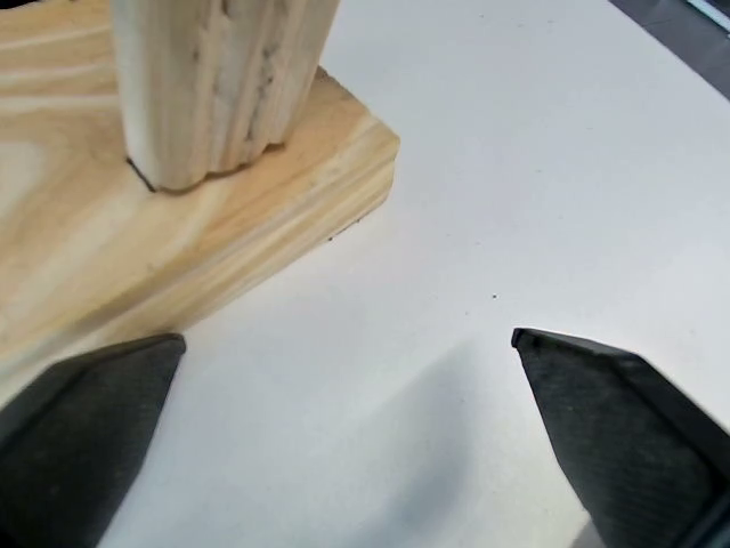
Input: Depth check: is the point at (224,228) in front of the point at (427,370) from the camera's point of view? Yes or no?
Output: yes
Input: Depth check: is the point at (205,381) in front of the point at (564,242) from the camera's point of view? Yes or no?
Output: yes
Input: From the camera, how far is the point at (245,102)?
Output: 86 mm
